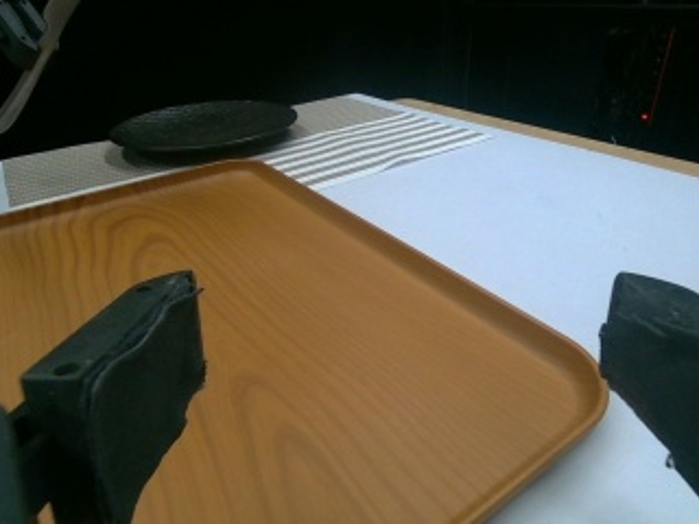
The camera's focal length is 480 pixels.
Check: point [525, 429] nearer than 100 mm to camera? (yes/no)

No

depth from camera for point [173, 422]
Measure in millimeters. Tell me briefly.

Roughly 83 mm from the viewpoint.

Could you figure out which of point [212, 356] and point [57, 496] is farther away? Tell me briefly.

Farther: point [212, 356]

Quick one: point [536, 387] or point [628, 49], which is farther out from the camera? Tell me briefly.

Point [628, 49] is farther.

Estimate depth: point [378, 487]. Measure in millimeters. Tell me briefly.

165 mm or so.

